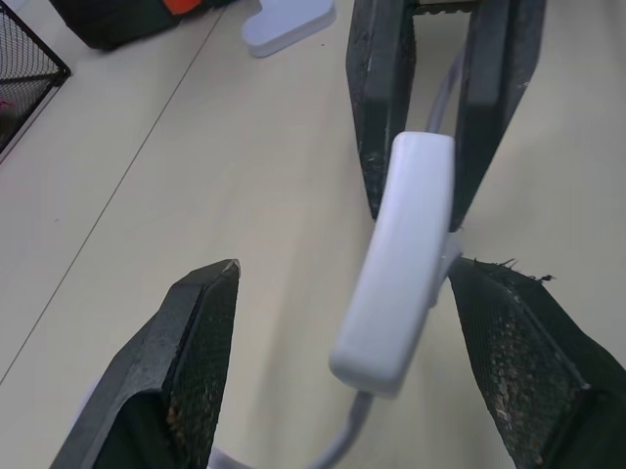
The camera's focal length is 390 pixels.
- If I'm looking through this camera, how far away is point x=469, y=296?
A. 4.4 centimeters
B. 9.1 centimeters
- B
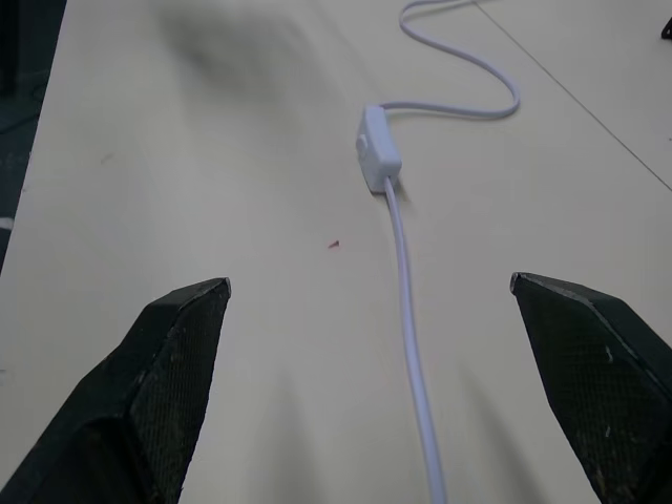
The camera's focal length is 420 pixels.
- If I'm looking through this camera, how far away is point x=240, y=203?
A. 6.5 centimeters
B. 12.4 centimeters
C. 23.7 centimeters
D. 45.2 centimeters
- C
